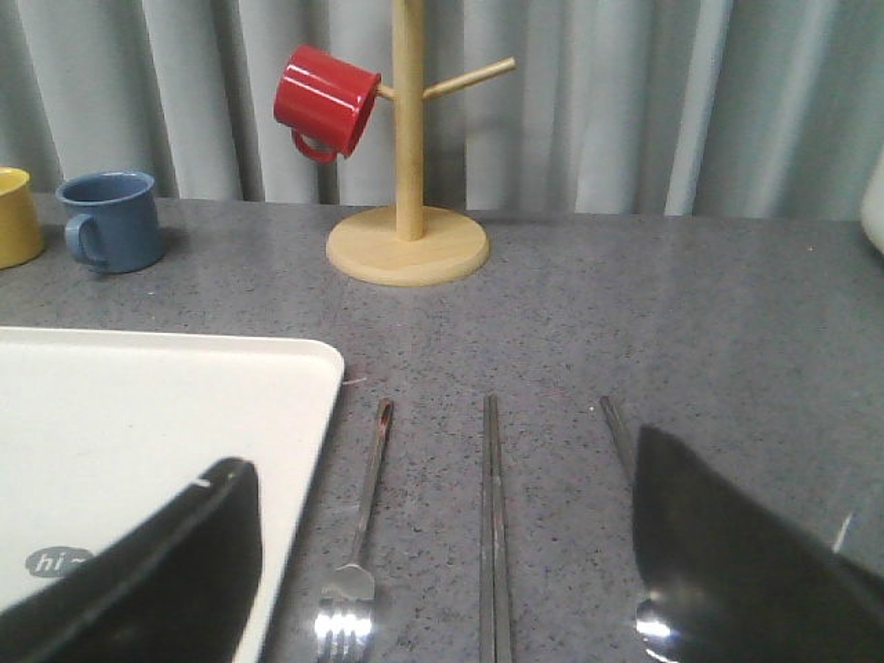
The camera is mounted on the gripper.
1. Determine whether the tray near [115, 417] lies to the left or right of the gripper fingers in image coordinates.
Left
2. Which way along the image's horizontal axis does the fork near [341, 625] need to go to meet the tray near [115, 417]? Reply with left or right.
Left
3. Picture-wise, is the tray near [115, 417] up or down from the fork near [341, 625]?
Up
